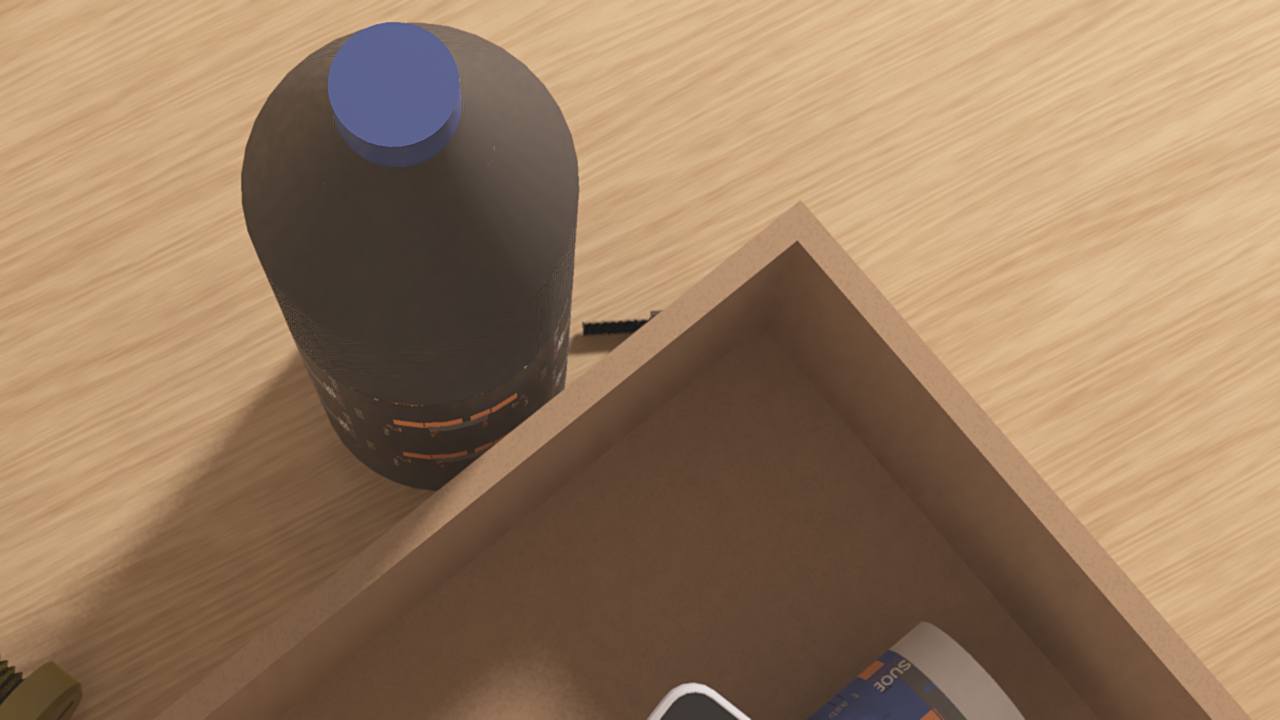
Work out which of the bottle at x=418, y=240 and the surface at x=917, y=412 is closer to the camera. Tell me briefly.
Closer: the bottle at x=418, y=240
What's the 3D distance the bottle at x=418, y=240 to the surface at x=917, y=412? Tell me briefly.
Straight line: 23.1 cm.
between the surface at x=424, y=172 and the surface at x=163, y=111 which is further from camera
Tell me briefly.
The surface at x=163, y=111, by depth.
